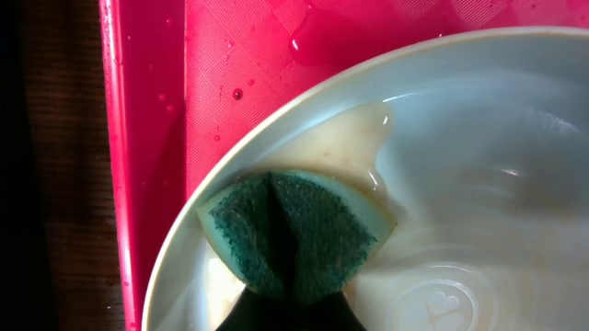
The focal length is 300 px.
The camera is separated from the sponge located at <293, 231> by 74 millimetres.
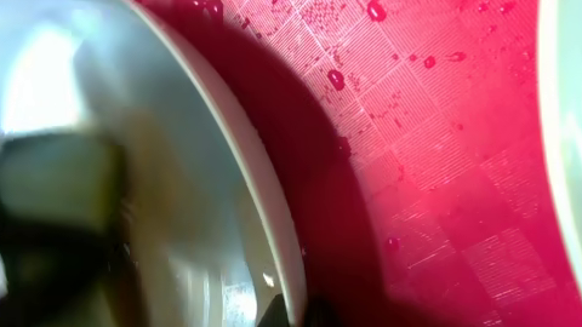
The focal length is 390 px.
The camera is separated from the green sponge located at <50, 182> by 110 millimetres.
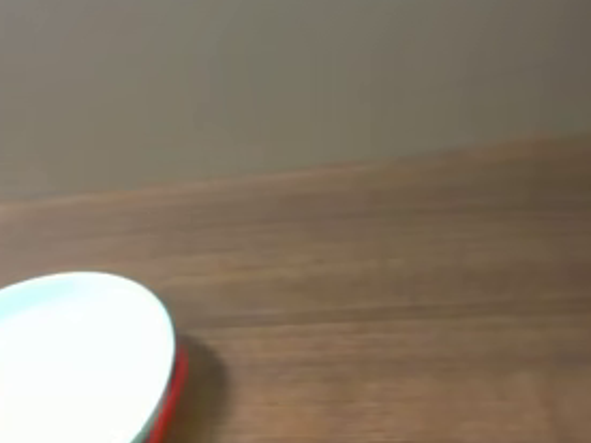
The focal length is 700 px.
The camera is separated from the point at <414, 429> by 352 millimetres.
